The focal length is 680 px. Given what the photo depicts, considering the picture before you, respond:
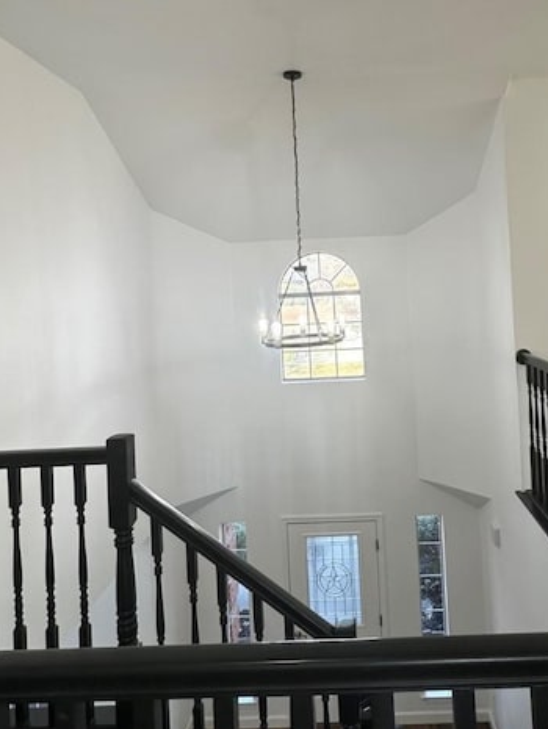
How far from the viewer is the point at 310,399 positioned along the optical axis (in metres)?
6.77

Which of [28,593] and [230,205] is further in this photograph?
[230,205]

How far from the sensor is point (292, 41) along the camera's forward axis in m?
3.54

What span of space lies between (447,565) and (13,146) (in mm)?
5321

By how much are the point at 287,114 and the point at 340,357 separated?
2784 millimetres

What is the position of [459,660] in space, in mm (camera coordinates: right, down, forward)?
(285, 441, 1076)

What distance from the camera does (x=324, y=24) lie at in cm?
330

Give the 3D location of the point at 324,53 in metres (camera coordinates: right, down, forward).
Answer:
(0.29, -1.80, 3.69)

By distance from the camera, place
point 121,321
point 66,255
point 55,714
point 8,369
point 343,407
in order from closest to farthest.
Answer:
point 55,714, point 8,369, point 66,255, point 121,321, point 343,407

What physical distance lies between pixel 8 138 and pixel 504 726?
5.76 metres

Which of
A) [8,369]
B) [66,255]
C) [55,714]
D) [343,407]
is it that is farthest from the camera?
[343,407]

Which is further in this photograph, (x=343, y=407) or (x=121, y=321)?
(x=343, y=407)

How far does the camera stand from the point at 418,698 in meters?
7.03

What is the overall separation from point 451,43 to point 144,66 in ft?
5.88

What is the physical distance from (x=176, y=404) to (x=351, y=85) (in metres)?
3.51

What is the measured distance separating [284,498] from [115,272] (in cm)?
290

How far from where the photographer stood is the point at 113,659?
117 cm

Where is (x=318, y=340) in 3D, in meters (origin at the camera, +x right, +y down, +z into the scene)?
(0.29, -0.17, 4.37)

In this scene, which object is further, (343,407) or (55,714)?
(343,407)

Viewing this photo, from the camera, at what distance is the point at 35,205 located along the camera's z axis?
380 centimetres

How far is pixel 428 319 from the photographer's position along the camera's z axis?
6.37 m

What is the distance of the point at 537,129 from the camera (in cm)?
409

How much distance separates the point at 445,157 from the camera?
16.5 ft
